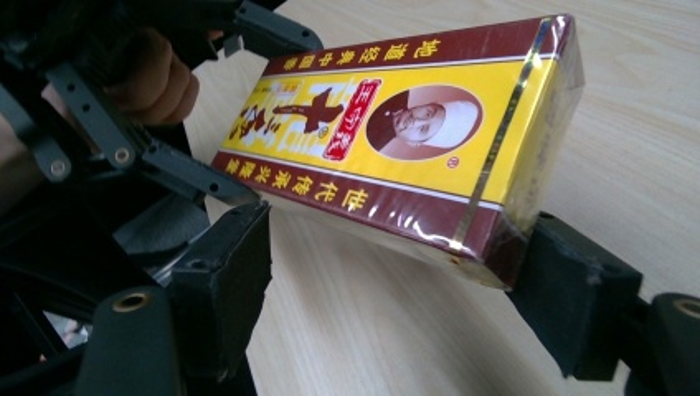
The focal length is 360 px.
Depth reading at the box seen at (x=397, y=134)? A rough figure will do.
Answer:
Approx. 92 mm.
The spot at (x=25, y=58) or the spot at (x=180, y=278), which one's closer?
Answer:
The spot at (x=180, y=278).
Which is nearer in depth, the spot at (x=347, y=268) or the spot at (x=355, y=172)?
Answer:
The spot at (x=355, y=172).
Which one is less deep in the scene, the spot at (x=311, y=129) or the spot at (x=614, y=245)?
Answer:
The spot at (x=311, y=129).
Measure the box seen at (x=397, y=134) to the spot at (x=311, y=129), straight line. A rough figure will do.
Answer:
Approx. 34 mm.
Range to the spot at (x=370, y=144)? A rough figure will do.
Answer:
Approx. 96 mm.
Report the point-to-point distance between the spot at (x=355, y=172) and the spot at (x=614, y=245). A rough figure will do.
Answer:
Approx. 114 mm.
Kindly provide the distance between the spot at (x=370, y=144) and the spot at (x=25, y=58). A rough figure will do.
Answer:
Approx. 134 mm.
